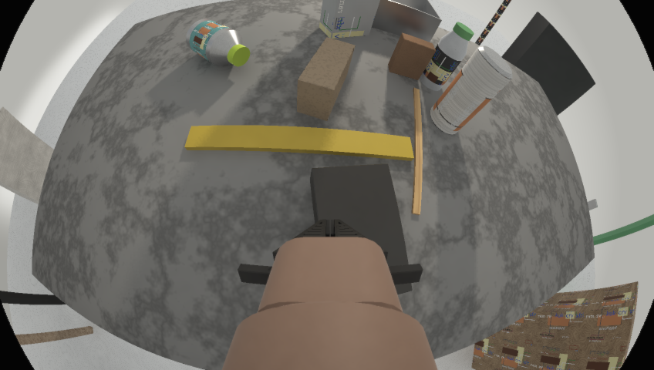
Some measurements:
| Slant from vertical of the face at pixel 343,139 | 90° |
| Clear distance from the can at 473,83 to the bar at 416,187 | 0.6 inches |
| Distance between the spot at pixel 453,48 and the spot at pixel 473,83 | 3.5 inches |
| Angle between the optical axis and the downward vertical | 21° |
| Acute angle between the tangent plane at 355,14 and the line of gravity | 0° |
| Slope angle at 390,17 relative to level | 90° |
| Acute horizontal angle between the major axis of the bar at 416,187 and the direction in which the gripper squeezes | 78° |
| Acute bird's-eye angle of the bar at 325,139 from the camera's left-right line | 0° |
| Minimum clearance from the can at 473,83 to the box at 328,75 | 5.2 inches |
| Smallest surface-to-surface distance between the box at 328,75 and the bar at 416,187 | 4.2 inches |
